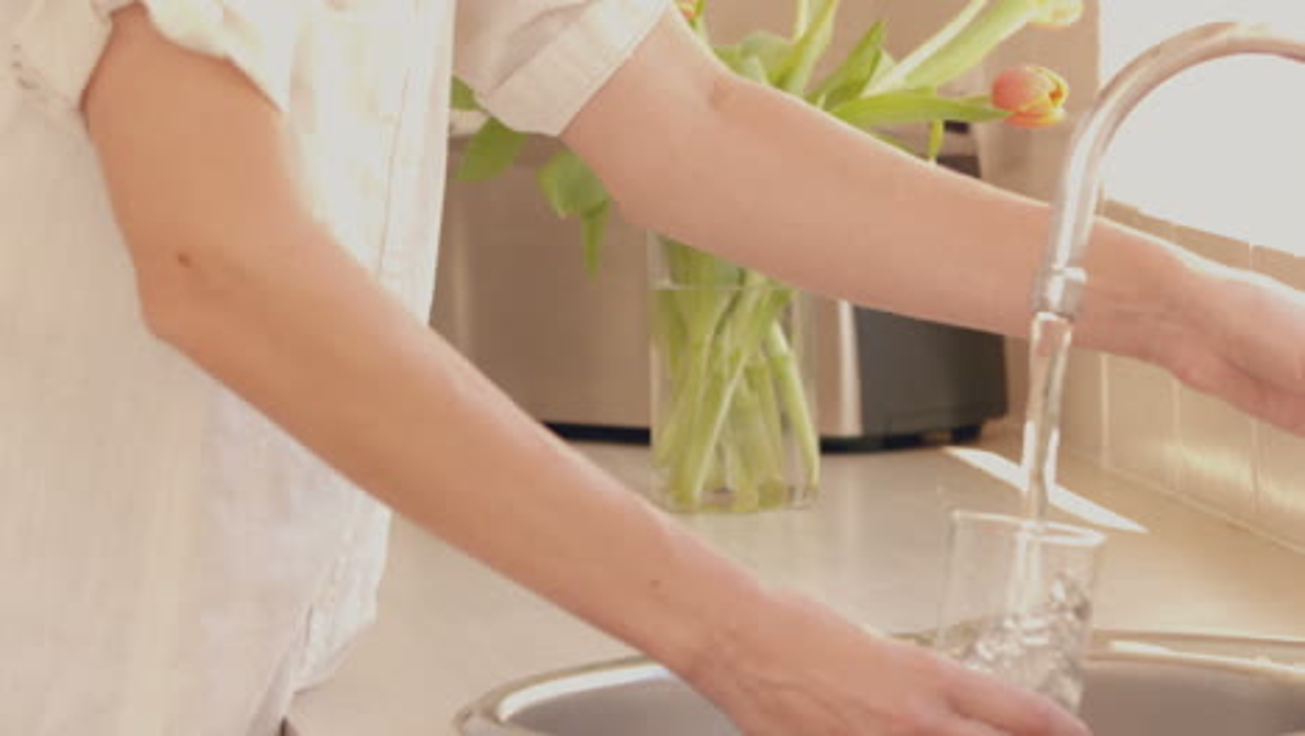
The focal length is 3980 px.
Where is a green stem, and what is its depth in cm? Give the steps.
Pixel: (723, 383)
Edge pixels: (676, 497), (768, 280)
Size in pixels = sqrt((768 - 676)^2 + (497 - 280)^2) = 236 px
Physical size: about 14.1 cm
Depth = focal length * physical size / size in pixels = 3980 * 14.1 / 236 = 237.8 cm
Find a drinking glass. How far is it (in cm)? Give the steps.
Pixel: (1021, 600)
Edge pixels: (994, 514), (1066, 709)
Size in pixels = sqrt((1066 - 994)^2 + (709 - 514)^2) = 208 px
Physical size: about 8.7 cm
Depth = focal length * physical size / size in pixels = 3980 * 8.7 / 208 = 166.5 cm
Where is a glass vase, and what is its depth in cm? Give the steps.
Pixel: (729, 386)
Edge pixels: (706, 255), (748, 511)
Size in pixels = sqrt((748 - 706)^2 + (511 - 255)^2) = 259 px
Physical size: about 15.5 cm
Depth = focal length * physical size / size in pixels = 3980 * 15.5 / 259 = 238.2 cm
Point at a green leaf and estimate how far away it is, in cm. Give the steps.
Pixel: (916, 110)
Edge pixels: (832, 110), (1002, 110)
Size in pixels = 1002 - 832 = 170 px
Physical size: about 9.9 cm
Depth = focal length * physical size / size in pixels = 3980 * 9.9 / 170 = 231.8 cm
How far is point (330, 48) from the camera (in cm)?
177.3
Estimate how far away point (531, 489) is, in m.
1.579
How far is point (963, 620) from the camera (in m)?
1.681
